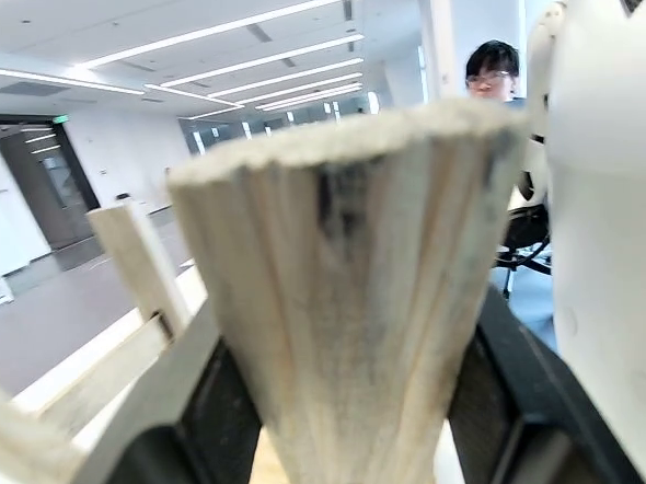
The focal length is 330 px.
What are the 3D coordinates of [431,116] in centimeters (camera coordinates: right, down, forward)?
(1.6, -1.8, 4.9)

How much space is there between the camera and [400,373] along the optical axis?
61 mm

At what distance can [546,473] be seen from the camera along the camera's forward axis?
4.8 centimetres

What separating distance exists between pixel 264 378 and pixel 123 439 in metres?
0.024

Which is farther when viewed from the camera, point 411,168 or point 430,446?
point 430,446

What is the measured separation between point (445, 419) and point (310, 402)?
1.22 inches

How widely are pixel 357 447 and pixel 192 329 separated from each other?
44 millimetres

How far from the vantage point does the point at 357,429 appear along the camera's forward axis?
2.66 inches

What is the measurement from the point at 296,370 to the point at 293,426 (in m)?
0.018

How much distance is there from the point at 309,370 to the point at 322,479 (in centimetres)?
3.9

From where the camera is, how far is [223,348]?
6.1 cm

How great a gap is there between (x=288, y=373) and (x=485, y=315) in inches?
1.53

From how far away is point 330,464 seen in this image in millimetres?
75

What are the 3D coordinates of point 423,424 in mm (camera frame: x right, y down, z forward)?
(22, 40, 69)

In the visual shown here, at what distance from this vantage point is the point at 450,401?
0.221ft

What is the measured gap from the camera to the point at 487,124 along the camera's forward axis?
46 millimetres

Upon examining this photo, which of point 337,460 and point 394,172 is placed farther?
point 337,460

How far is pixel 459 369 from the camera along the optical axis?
6.3 centimetres

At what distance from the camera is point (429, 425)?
0.230 feet

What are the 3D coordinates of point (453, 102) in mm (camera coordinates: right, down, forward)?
(20, -21, 51)

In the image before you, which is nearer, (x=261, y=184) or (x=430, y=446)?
(x=261, y=184)
